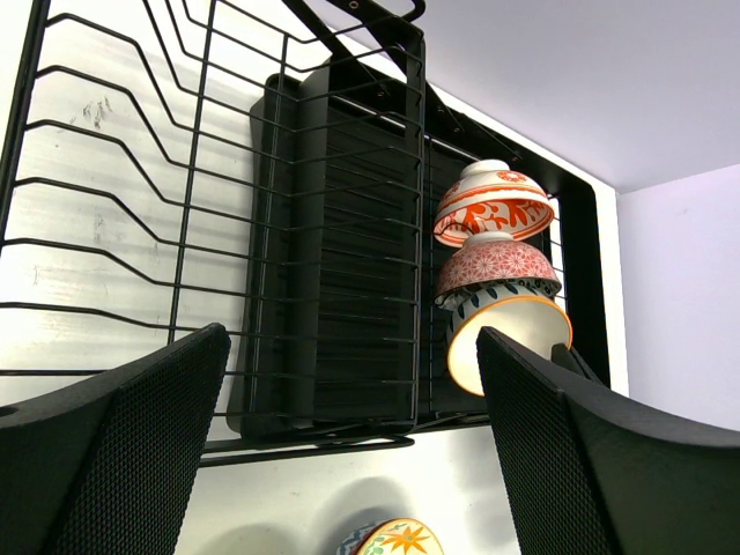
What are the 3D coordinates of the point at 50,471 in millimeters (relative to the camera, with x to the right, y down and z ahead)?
(-48, 28, 67)

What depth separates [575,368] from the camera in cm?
38.6

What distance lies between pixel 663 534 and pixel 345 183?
1.263 feet

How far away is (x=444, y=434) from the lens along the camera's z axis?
504mm

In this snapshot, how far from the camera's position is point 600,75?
1.759 ft

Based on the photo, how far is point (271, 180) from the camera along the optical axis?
0.345 m

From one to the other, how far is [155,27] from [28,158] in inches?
5.43

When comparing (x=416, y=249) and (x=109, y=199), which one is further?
(x=109, y=199)

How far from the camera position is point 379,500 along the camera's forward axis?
43.9 cm

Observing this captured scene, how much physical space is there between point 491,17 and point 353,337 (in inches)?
13.69

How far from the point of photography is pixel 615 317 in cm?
80.4

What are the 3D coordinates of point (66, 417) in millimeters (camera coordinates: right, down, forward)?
(-49, 22, 72)

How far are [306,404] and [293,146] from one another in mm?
199

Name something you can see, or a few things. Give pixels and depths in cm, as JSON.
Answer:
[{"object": "table", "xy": [116, 285], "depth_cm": 32.2}]

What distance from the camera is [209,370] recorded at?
133 mm

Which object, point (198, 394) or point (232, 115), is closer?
point (198, 394)

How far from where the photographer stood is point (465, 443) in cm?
52.4

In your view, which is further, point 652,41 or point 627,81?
point 627,81
